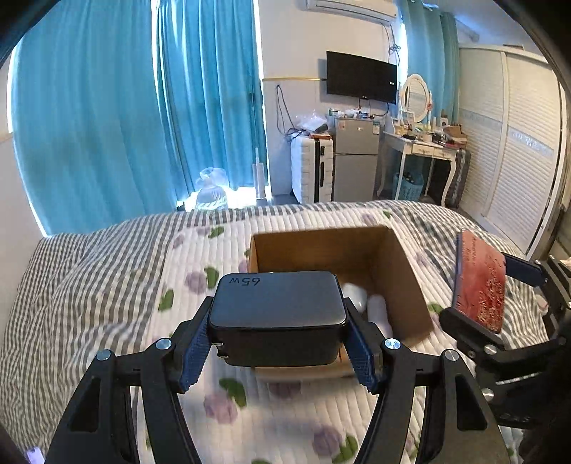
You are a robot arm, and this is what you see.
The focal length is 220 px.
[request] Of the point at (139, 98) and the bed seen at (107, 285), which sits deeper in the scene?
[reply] The point at (139, 98)
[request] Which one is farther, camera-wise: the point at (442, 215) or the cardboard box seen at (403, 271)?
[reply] The point at (442, 215)
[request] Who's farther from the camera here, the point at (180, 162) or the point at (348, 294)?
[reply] The point at (180, 162)
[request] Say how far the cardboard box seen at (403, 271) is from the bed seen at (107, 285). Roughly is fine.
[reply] 484 mm
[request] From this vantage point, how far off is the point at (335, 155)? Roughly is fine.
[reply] 1613 mm
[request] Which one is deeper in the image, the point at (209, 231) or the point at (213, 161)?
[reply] The point at (213, 161)
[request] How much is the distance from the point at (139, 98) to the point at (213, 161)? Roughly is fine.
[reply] 986 mm
